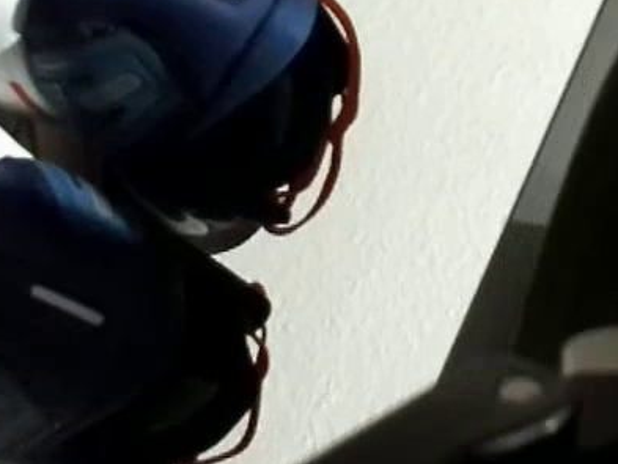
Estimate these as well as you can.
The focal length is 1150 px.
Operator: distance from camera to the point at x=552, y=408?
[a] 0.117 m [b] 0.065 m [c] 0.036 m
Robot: [a]
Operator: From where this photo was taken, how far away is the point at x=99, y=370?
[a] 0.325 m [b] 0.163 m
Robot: [a]
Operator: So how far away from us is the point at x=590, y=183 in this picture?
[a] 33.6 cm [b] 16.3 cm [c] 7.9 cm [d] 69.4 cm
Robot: [b]
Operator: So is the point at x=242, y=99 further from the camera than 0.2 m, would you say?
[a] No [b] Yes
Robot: [b]
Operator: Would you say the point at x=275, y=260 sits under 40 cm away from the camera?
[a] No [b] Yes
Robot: [a]
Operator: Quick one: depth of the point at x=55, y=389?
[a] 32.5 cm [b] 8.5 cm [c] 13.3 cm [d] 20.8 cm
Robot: [a]
